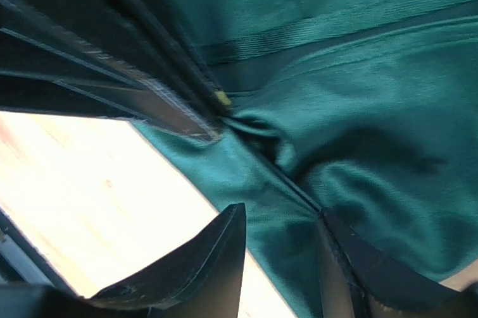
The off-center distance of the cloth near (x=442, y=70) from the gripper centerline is 0.052 m to the right.
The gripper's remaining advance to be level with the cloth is 0.028 m.
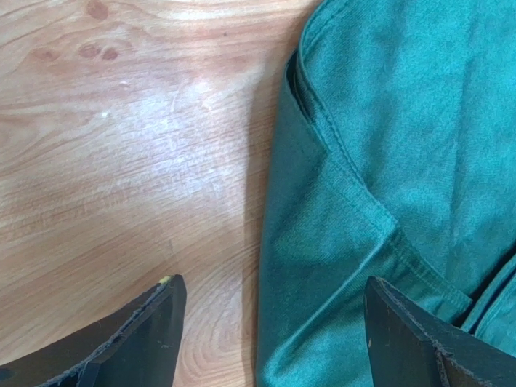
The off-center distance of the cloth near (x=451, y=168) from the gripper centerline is 0.078 m to the right.
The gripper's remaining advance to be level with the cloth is 0.075 m.
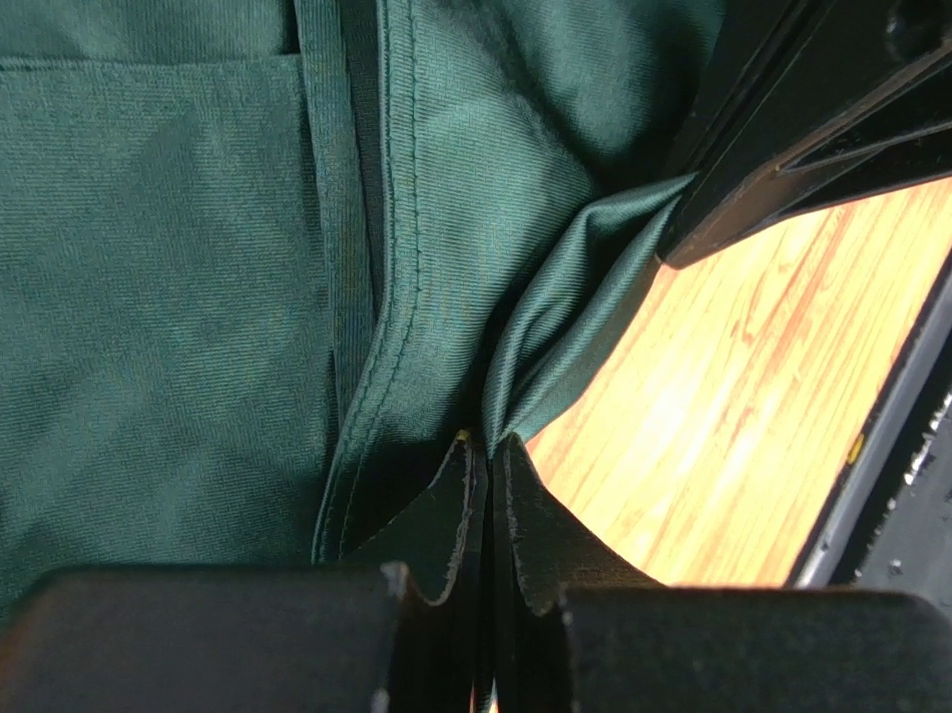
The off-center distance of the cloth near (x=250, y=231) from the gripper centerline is 0.046 m to the left.
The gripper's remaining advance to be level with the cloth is 0.018 m.
